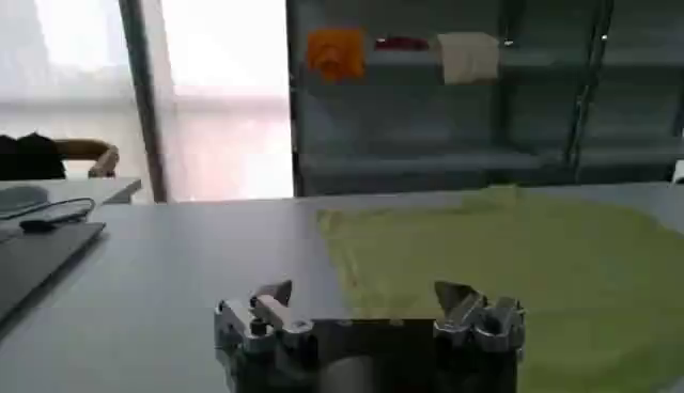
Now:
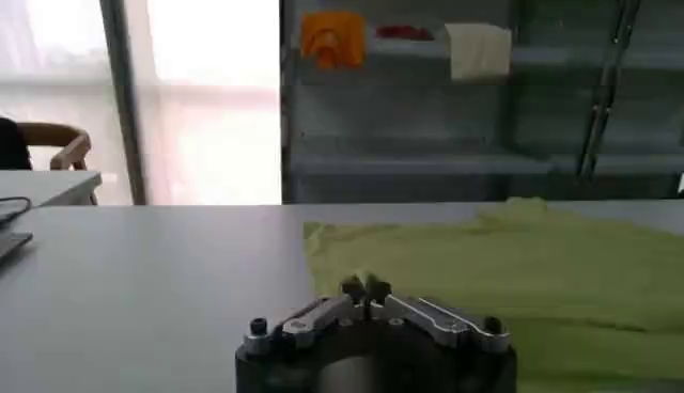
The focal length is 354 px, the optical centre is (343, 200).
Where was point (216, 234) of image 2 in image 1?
[246, 221]
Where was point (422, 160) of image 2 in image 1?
[421, 159]
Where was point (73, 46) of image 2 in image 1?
[99, 68]
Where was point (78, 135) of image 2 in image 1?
[108, 149]
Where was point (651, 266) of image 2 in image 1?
[600, 234]
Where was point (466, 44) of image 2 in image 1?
[456, 52]
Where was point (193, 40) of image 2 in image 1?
[207, 57]
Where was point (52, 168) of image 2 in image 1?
[90, 178]
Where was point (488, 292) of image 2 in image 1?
[463, 254]
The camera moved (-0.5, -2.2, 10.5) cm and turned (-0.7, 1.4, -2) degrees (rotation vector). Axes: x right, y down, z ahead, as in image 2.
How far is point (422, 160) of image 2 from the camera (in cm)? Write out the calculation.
Match in image 1: (421, 159)
Lens distortion: small
With the camera's turn undone = (421, 159) rotated by (0.7, -1.4, 2) degrees = (414, 157)
Disparity in x = 414 - 422 = -8 px, too small to triangulate
Estimated depth ≈ 115.9 cm
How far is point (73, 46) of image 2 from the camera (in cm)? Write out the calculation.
Match in image 1: (99, 68)
Lens distortion: small
With the camera's turn undone = (99, 68) rotated by (0.7, -1.4, 2) degrees = (90, 52)
Disparity in x = 90 - 73 = 17 px
Pixels from centre = 90 - 343 = -253 px
Depth = (focal length · move right - pixels from centre · move ahead) / disparity = (354 · (-0.5) - (-253) · 10.5) / 17 = (-177 - (-2656.5)) / 17 = 2479.5 / 17 = 145.9 cm
